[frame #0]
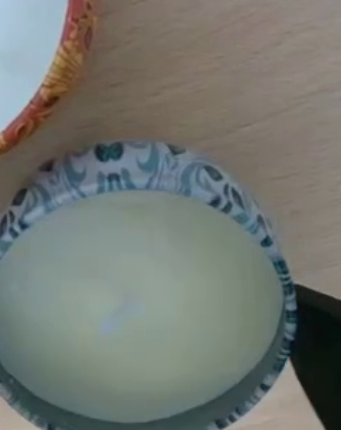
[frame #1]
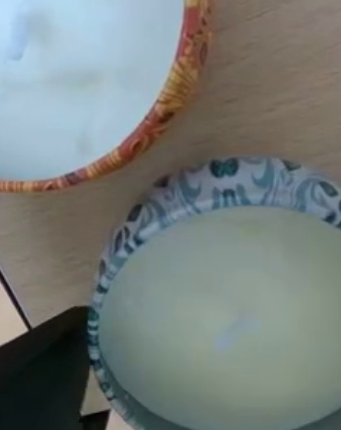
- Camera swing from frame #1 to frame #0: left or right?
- right
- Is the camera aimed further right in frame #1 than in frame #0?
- no
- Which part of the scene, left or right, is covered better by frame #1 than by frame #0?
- left
